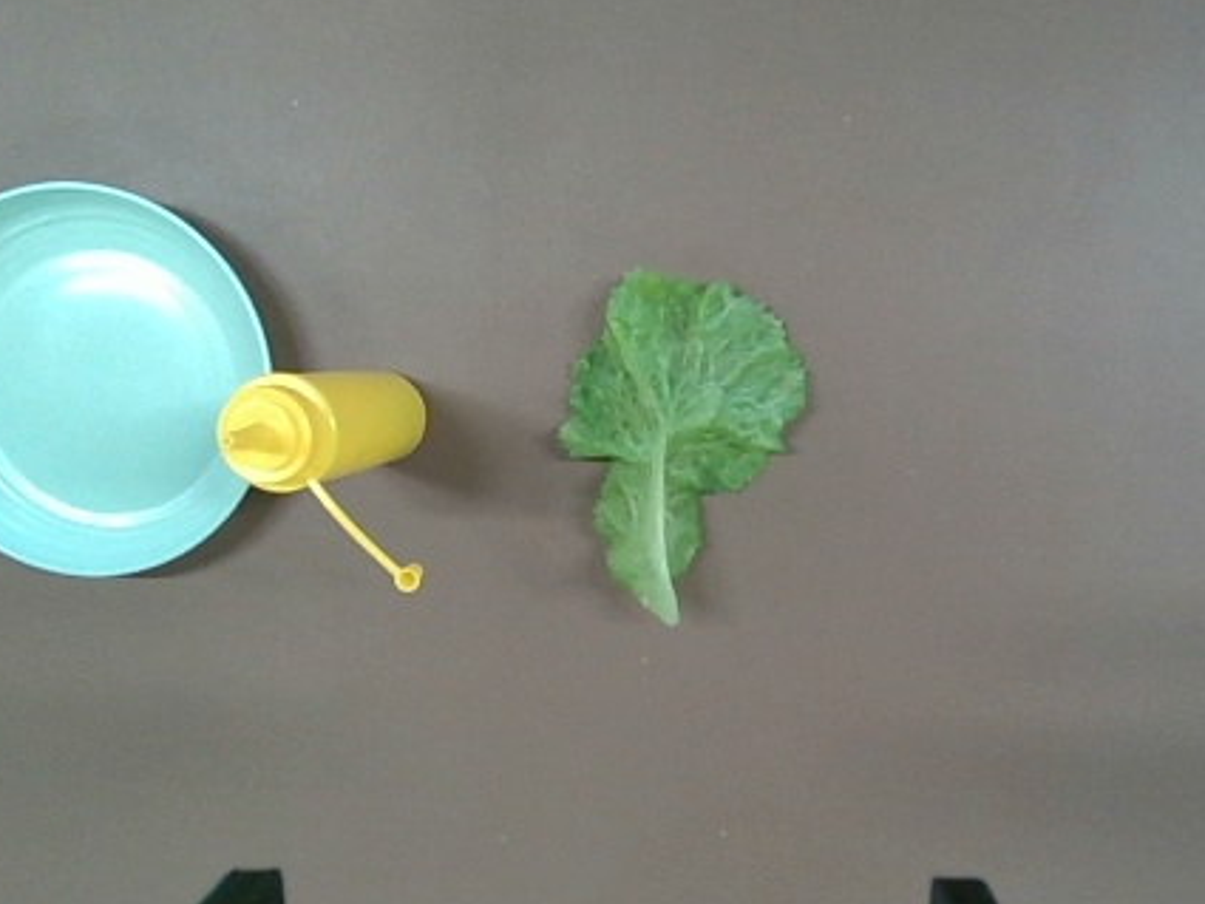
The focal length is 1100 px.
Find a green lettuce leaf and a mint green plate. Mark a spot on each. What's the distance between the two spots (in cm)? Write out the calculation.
Green lettuce leaf: at (679, 403), depth ≈ 54.6 cm
Mint green plate: at (63, 378), depth ≈ 56.8 cm
Difference across the image ≈ 32.2 cm
Depth difference = 56.8 − 54.6 = 2.2 cm
Straight-line distance = √(difference across the image² + depth difference²) = √(32.2² + 2.2²) = 32.3 cm
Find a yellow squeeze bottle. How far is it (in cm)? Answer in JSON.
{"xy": [330, 423], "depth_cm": 43.7}
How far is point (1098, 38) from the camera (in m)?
0.54
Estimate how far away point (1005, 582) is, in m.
0.57
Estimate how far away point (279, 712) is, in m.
0.60
